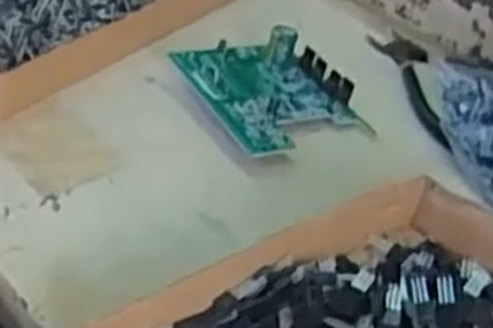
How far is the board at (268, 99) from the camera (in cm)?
56.9
